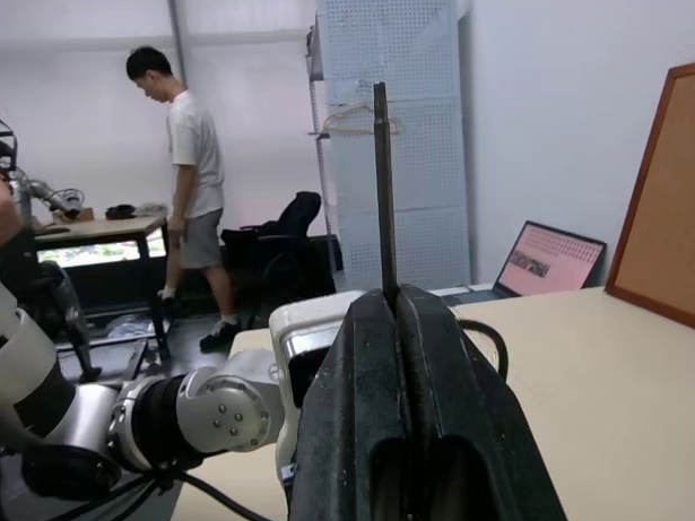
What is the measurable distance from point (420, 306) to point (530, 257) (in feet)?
4.07

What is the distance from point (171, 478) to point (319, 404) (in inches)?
12.03

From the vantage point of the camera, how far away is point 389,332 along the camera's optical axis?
0.254 ft

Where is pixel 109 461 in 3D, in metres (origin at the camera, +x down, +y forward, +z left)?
(0.144, 0.315, 0.171)

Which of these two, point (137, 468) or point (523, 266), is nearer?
point (137, 468)

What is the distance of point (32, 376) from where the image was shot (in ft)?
0.96

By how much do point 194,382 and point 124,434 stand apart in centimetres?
6.7

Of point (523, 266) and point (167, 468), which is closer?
point (167, 468)

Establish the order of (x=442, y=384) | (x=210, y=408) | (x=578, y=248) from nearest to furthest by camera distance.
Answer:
(x=442, y=384)
(x=210, y=408)
(x=578, y=248)

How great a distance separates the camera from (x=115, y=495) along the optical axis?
1.029 feet

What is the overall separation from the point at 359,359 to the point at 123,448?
31.1 cm

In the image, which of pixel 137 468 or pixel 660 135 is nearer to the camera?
pixel 137 468

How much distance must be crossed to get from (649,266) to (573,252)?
335 millimetres

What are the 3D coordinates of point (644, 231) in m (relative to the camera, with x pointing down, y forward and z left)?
(-0.049, 0.738, -0.495)

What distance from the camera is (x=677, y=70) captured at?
2.327ft

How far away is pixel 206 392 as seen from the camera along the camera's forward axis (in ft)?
0.94

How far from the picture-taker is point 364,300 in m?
0.09

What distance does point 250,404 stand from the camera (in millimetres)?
275

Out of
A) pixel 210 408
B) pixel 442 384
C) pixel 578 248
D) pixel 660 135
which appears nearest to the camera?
pixel 442 384

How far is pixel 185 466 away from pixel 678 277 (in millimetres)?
739

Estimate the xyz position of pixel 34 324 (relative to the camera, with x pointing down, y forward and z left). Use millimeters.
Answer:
(45, 309, 219)

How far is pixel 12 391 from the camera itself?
28.6cm

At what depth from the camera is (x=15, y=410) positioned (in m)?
0.29
